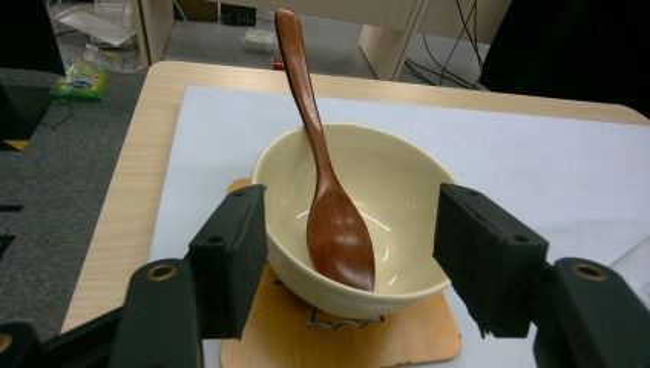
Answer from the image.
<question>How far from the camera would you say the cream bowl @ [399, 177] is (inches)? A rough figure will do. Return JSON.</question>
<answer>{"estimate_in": 9}</answer>
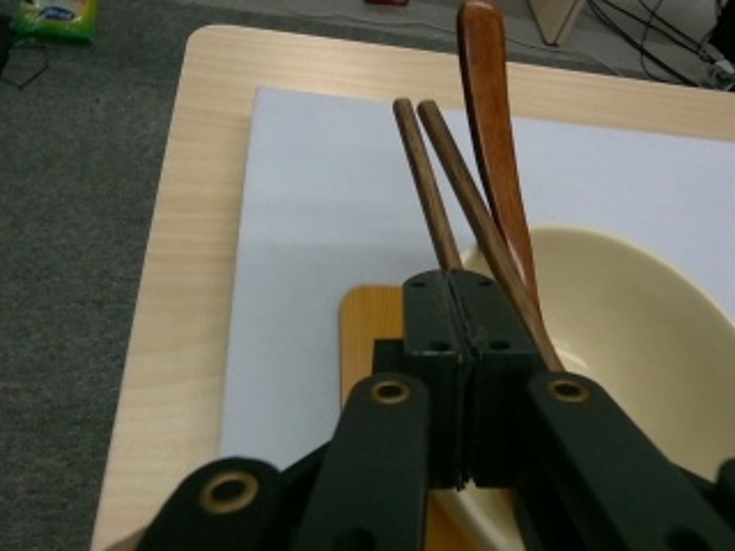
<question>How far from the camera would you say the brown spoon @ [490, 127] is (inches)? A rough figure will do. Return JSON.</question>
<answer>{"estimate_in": 6}</answer>
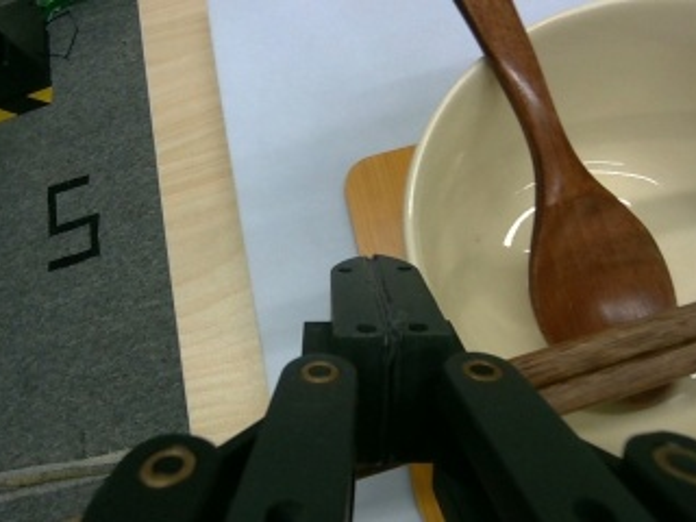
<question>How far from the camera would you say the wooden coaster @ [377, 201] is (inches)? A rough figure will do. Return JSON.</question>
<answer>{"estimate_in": 7}</answer>
